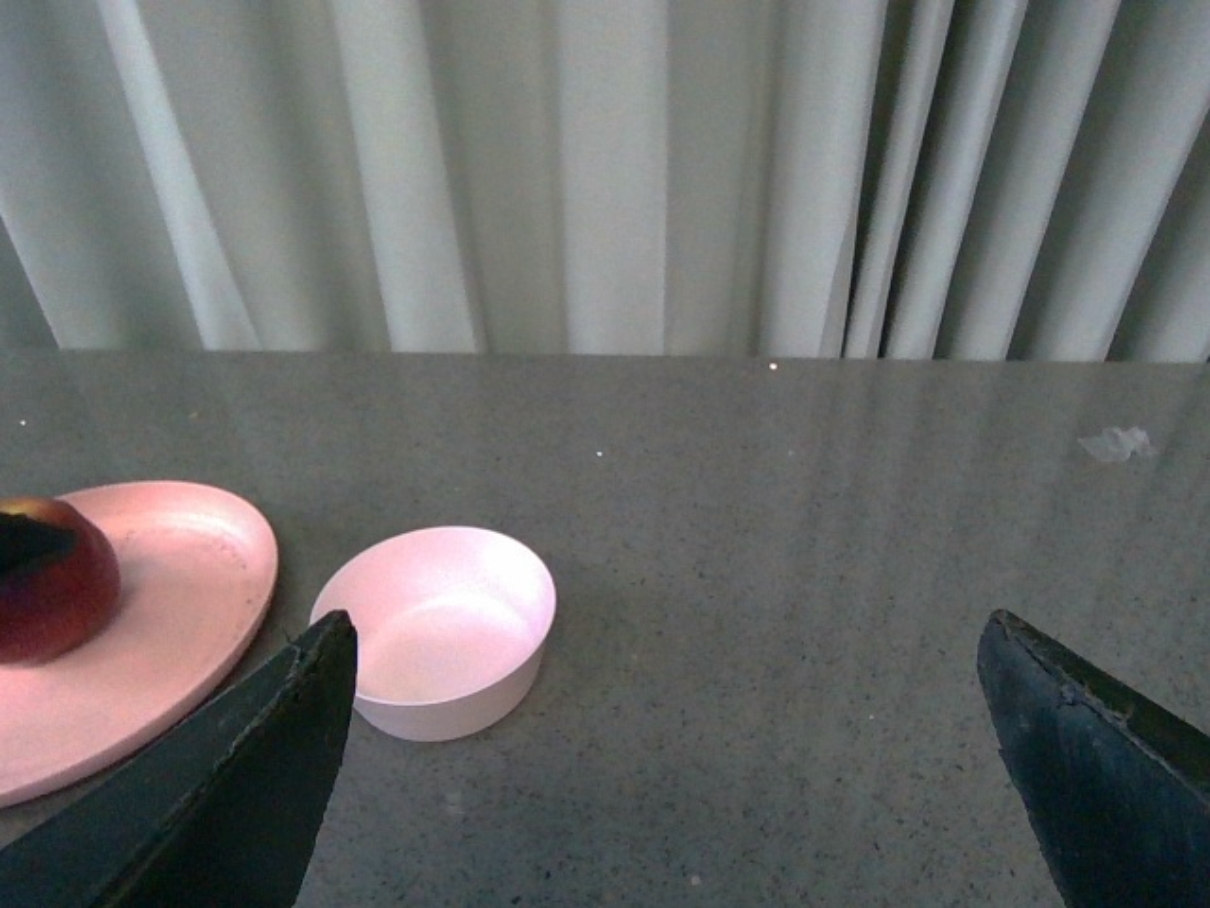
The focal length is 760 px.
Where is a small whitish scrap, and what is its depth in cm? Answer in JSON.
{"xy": [1116, 443], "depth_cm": 59.9}
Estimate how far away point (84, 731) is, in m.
0.364
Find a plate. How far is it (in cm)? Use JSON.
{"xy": [195, 547], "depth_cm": 48.6}
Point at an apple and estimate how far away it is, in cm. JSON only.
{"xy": [61, 585], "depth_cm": 38.9}
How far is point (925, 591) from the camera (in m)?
0.453
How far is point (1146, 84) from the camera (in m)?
0.571
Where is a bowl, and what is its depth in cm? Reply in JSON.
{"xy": [447, 604], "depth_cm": 44.1}
